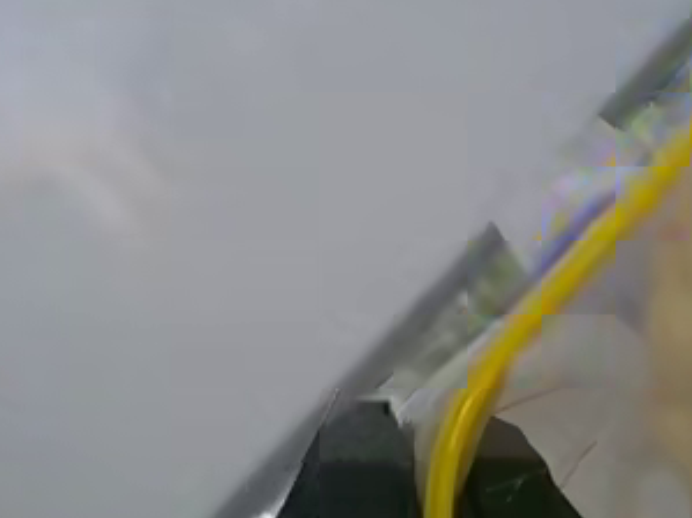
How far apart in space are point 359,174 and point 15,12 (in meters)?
0.270

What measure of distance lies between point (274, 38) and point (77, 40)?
0.142 meters

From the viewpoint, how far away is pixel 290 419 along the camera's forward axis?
2.179ft

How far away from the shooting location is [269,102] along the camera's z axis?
69.7 centimetres

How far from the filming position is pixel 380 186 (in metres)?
0.716

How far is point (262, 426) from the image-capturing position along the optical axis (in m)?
0.656

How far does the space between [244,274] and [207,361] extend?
71 millimetres

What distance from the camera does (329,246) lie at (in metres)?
0.700

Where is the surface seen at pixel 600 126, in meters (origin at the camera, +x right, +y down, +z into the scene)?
(0.205, -0.106, 0.756)

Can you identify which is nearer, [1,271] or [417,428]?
[417,428]

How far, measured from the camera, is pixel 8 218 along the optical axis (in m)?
0.632

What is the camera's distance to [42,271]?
63.4 cm

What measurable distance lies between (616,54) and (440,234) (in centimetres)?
21.6

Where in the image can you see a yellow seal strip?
(600, 237)

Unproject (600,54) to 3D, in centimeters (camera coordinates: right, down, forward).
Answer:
(20.8, -16.6, 77.1)

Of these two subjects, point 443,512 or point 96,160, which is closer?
point 443,512

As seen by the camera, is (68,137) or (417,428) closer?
(417,428)

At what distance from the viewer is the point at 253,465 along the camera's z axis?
2.128 ft
